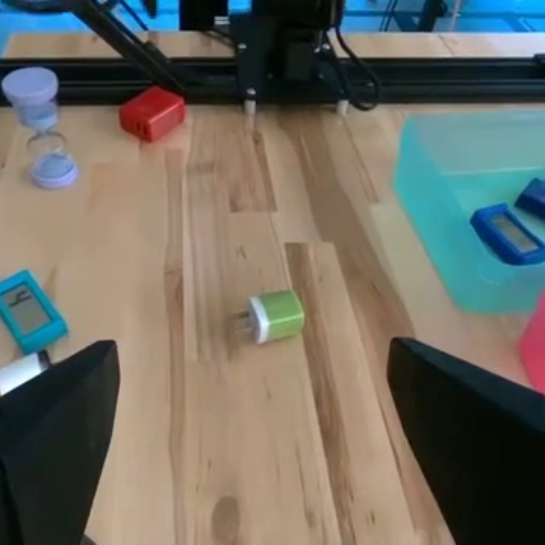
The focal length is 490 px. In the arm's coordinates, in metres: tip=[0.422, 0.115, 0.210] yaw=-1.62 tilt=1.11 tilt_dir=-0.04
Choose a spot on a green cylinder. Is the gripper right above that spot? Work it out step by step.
Green cylinder: at (276, 315)
Going straight down, the gripper lands: below the picture
Gap right in the picture ≈ 0.025 m
Gap up in the picture ≈ 0.154 m
Picture right, in the arm's axes = (cos(yaw), sin(yaw)) = (cos(-1.62), sin(-1.62)) = (-0.049, -0.999)
Picture up, in the arm's axes = (-sin(yaw), cos(yaw)) = (0.999, -0.049)
Move = gap right × picture right + gap up × picture up = 0.025 × (-0.049, -0.999) + 0.154 × (0.999, -0.049) = (0.153, -0.033) m
New position = tip + move = (0.422, 0.115) + (0.153, -0.033) = (0.575, 0.082) m
Distance to move = √(0.153² + (-0.033)²) = 0.157 m
Lined up (within 0.02 m)? 0.157 ≥ 0.02, so no
